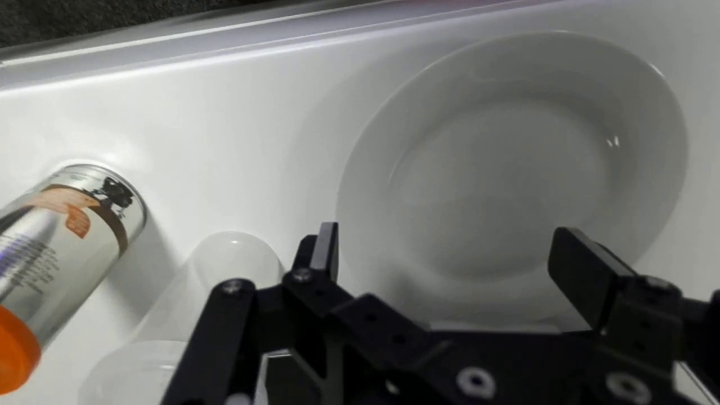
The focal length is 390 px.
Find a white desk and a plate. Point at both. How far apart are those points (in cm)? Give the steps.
White desk: pixel (225, 146), depth ~ 27.4 cm
Plate: pixel (506, 169), depth ~ 27.8 cm
Difference across the image ~ 20.2 cm
Depth difference = 27.8 - 27.4 = 0.4 cm
Distance = sqrt(difference across the image**2 + depth difference**2) = sqrt(20.2**2 + 0.4**2) = 20.2 cm
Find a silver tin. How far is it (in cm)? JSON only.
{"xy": [72, 242], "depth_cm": 22.9}
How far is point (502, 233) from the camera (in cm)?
30.7
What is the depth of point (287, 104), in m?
0.258
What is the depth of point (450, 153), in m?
0.272
